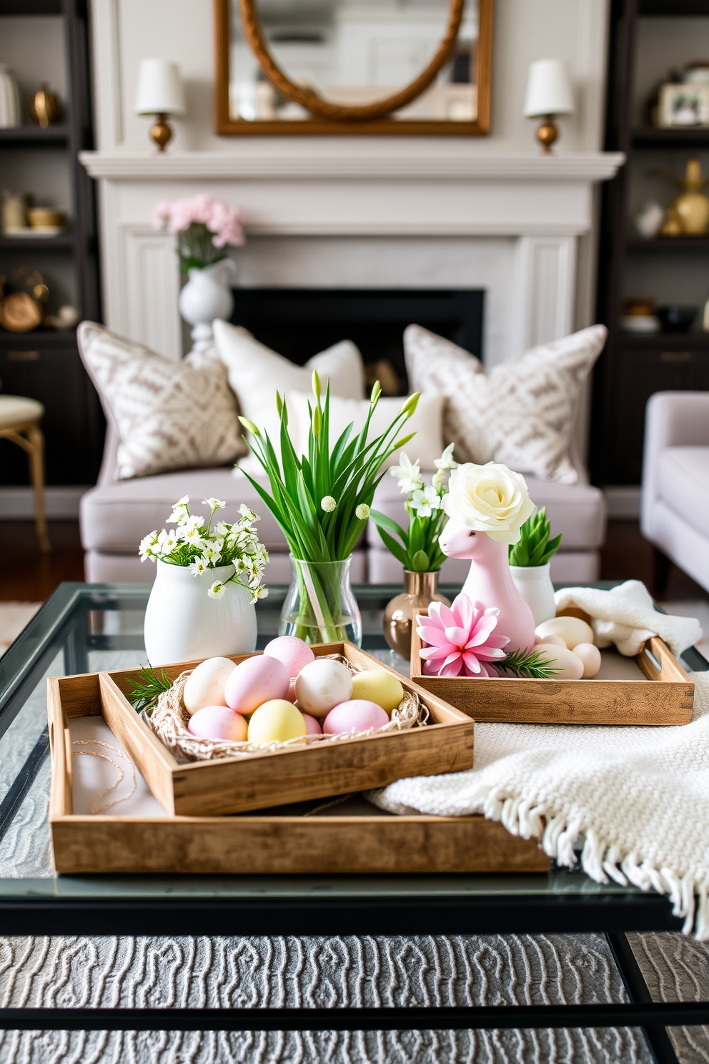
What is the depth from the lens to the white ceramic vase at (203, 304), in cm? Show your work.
Opposite edges: (207, 266), (202, 349)
True size across the view ≈ 32.3 cm
Size in pixels = √((207 - 202)² + (349 - 266)²) = 83 px
Focal length ≈ 920 px
Depth = focal length · true size / size in pixels = 920 · 32.3 / 83 = 358.0 cm
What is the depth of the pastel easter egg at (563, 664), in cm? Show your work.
Opposite edges: (534, 646), (581, 677)
True size across the view ≈ 7.2 cm
Size in pixels = √((581 - 534)² + (677 - 646)²) = 56 px
Depth = focal length · true size / size in pixels = 920 · 7.2 / 56 = 118.3 cm
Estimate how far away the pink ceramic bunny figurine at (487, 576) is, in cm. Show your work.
Opposite edges: (453, 518), (518, 649)
True size across the view ≈ 18.0 cm
Size in pixels = √((518 - 453)² + (649 - 518)²) = 146 px
Depth = focal length · true size / size in pixels = 920 · 18.0 / 146 = 113.4 cm
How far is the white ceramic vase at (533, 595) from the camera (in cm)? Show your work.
Opposite edges: (527, 566), (536, 626)
True size across the view ≈ 8.6 cm
Size in pixels = √((536 - 527)² + (626 - 566)²) = 61 px
Depth = focal length · true size / size in pixels = 920 · 8.6 / 61 = 129.7 cm
